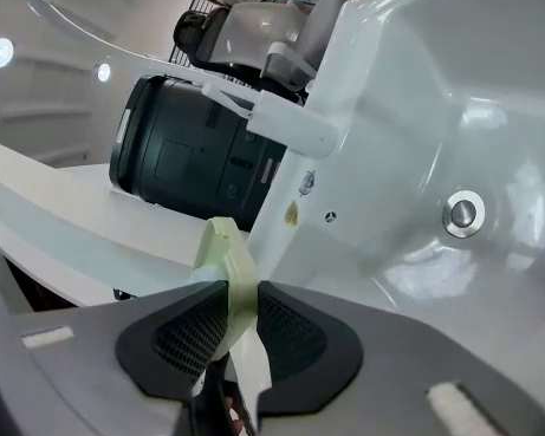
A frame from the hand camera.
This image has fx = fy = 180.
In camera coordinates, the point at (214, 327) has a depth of 3.9 in.
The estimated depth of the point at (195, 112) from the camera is 21.4 in.
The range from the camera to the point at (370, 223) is 10.0 in.
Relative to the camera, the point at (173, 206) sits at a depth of 24.7 in.
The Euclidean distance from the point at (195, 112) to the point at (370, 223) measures 25.3 in.
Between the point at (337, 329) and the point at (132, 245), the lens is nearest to the point at (337, 329).
